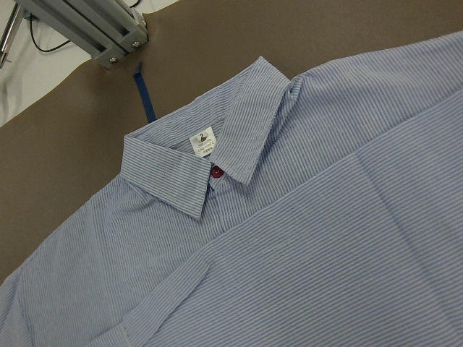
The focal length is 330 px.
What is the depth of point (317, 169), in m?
0.275
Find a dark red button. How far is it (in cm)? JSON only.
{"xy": [215, 171], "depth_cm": 30.9}
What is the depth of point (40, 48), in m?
0.636
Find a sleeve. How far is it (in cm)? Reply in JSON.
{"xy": [15, 335], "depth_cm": 36.1}
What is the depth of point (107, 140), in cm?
37.5
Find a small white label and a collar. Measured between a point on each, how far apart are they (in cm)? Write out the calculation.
Small white label: at (203, 141), depth ≈ 32.6 cm
Collar: at (244, 103), depth ≈ 30.3 cm
Offset in the image plane ≈ 5.1 cm
Depth offset = 32.6 - 30.3 = 2.3 cm
Straight-line distance = sqrt(offset in the image plane^2 + depth offset^2) = sqrt(5.1^2 + 2.3^2) = 5.6 cm
